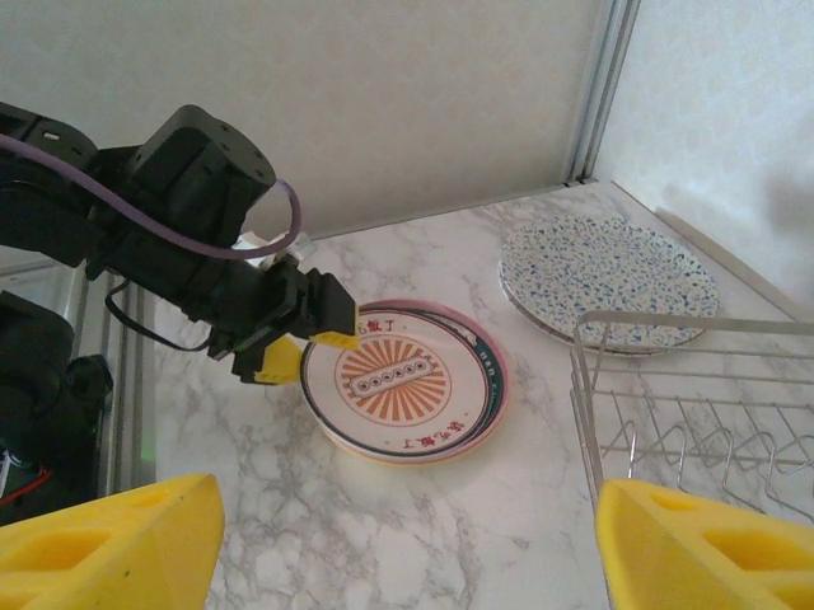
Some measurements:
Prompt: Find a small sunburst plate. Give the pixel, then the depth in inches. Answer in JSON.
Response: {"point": [397, 383], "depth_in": 19}

